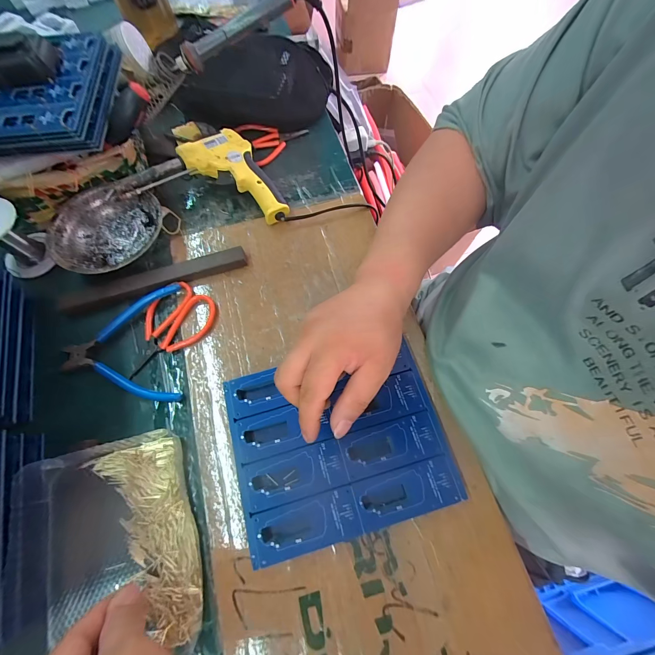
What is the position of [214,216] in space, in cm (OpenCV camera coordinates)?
(-15.0, -14.7, 40.8)

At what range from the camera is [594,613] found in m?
0.538

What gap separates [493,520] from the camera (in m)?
0.280

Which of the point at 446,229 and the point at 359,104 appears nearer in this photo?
the point at 446,229

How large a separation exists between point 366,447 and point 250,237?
0.285 m

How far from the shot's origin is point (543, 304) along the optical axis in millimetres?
240

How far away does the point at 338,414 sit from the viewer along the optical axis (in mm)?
234

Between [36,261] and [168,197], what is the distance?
0.176 m

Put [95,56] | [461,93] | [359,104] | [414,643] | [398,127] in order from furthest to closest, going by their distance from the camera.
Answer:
[461,93] > [398,127] > [359,104] > [95,56] > [414,643]

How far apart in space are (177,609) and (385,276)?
1.071 ft

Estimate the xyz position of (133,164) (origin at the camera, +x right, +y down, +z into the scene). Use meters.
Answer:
(-0.238, -0.200, 0.377)

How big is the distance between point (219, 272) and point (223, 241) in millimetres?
49

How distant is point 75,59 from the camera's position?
341 mm

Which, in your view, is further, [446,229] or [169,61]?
[169,61]

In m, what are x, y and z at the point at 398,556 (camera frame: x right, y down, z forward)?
(0.063, 0.202, 0.272)

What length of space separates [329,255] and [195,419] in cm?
24.0

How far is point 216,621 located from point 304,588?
0.254 ft

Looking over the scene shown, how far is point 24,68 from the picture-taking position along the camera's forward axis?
1.034 feet

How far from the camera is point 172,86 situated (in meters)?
0.371

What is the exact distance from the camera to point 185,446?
30.9 centimetres

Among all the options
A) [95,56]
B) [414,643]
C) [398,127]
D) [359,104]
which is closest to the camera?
[414,643]

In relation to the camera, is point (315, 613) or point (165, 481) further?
point (165, 481)

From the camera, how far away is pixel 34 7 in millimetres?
563
